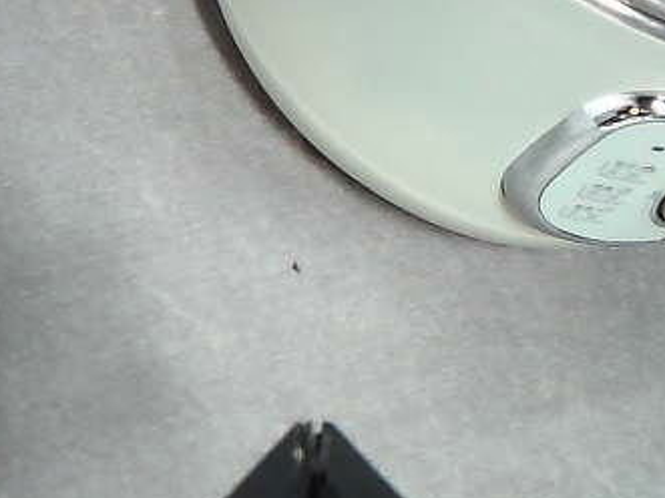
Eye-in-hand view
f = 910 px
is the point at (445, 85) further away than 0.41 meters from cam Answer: no
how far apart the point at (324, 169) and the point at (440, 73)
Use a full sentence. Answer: The direct distance between the point at (324, 169) and the point at (440, 73) works out to 0.092 meters.
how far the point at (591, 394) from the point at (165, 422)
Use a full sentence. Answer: The Euclidean distance from the point at (591, 394) to the point at (165, 422) measures 0.161 meters.
